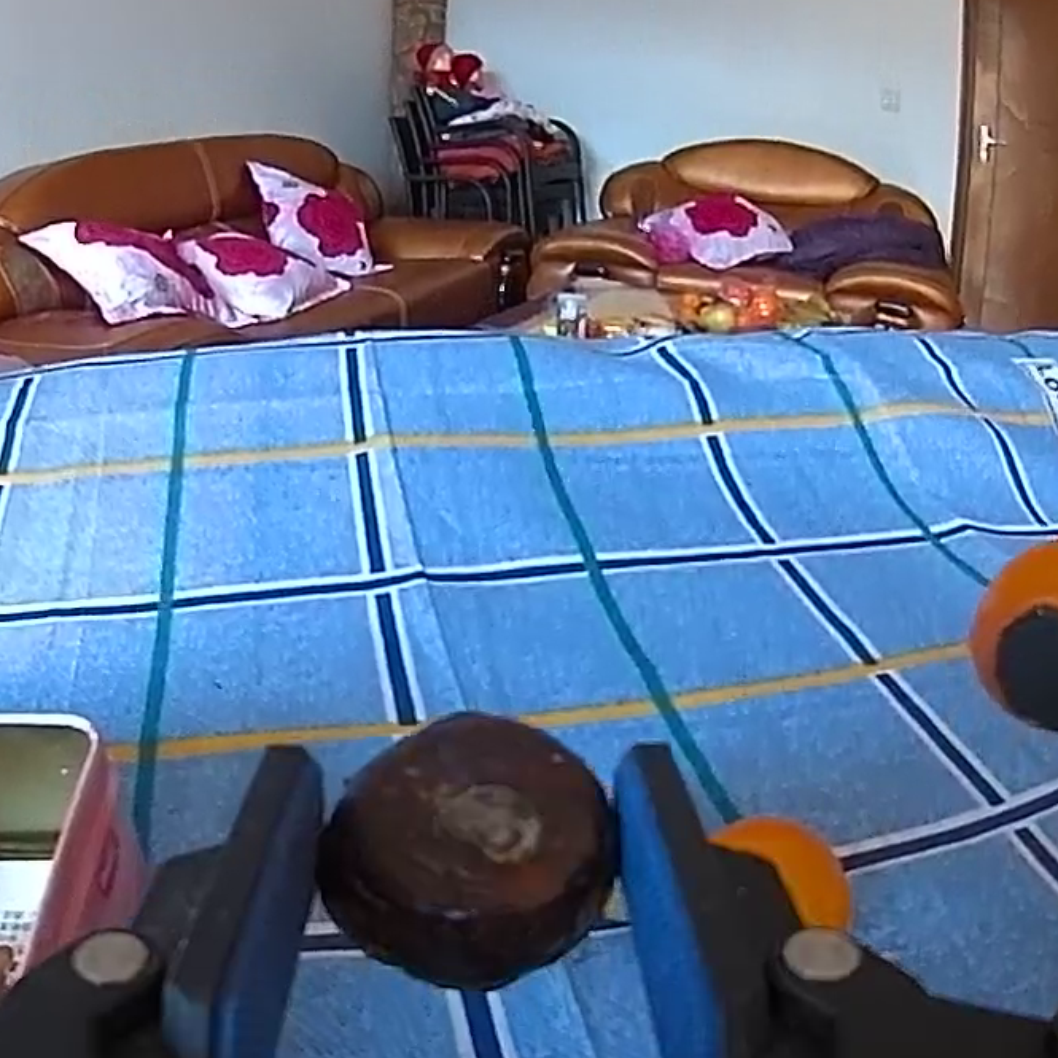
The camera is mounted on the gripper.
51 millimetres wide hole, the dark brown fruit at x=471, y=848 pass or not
Yes.
